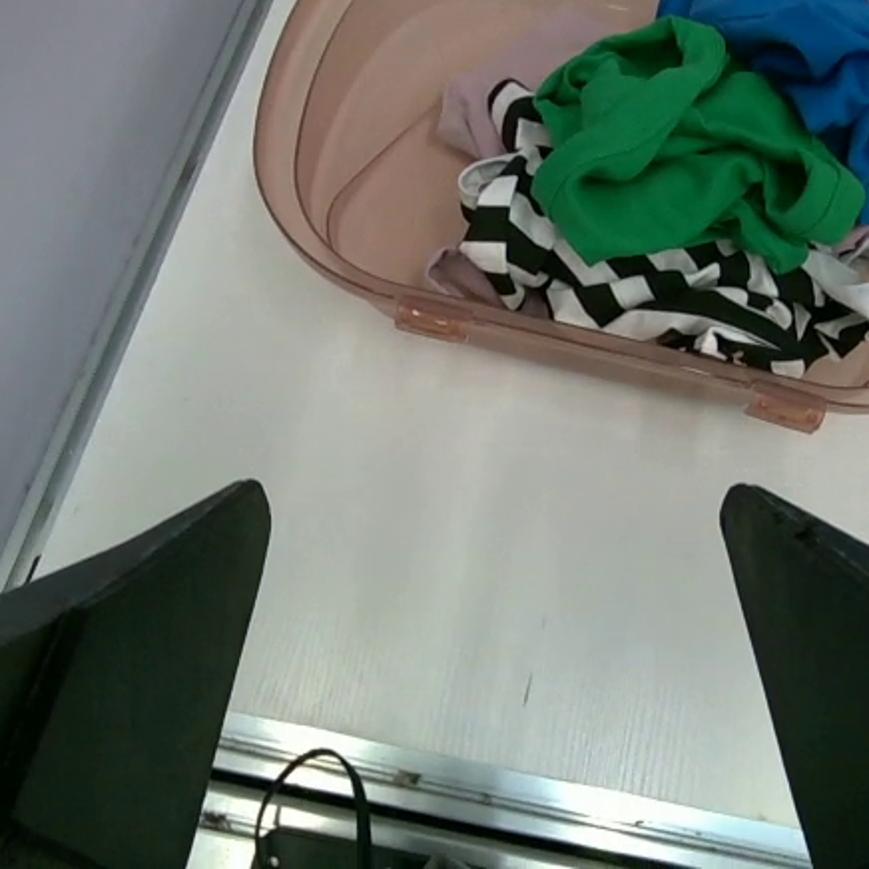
Distance the end effector must still advance to draw level with the cloth at [854, 62]?
Answer: I'd say 0.31 m.
Along the approach direction, how far is the green garment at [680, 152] past the fingertips?
Answer: 0.27 m.
Give the horizontal offset in the image from the fingertips to the cloth at [854, 62].
Answer: Something like 0.17 m right.
State whether the green garment appears left or right of the gripper.
Answer: Right, as far as I can tell.
